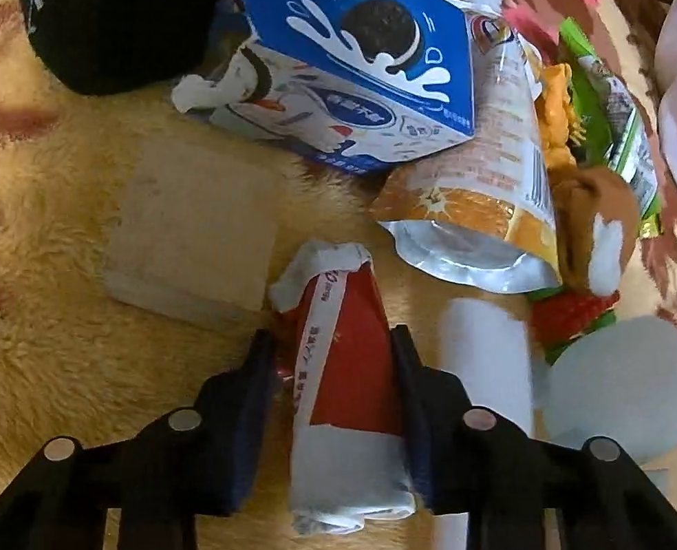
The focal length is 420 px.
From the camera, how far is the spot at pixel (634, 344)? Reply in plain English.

I'd say 123 mm.

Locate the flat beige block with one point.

(192, 233)

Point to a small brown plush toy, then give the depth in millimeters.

(598, 220), 139 mm

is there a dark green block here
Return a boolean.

false

